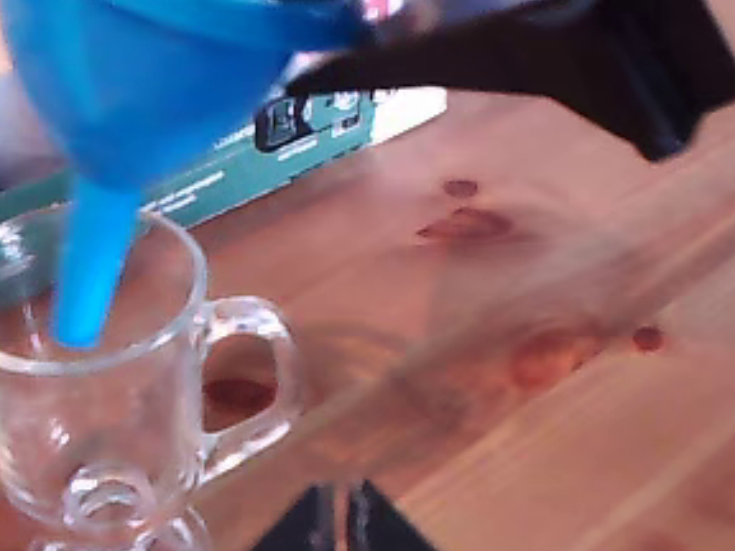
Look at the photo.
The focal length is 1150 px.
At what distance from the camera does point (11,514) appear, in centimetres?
Roughly 36.5 centimetres.
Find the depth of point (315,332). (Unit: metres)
I'd say 0.433 metres.
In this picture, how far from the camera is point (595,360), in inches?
Looks like 16.8 inches.
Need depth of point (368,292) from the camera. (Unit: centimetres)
The camera is 45.2 centimetres from point (368,292).
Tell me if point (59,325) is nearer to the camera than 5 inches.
no
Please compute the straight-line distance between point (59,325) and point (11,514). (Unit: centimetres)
About 12.3 centimetres apart.
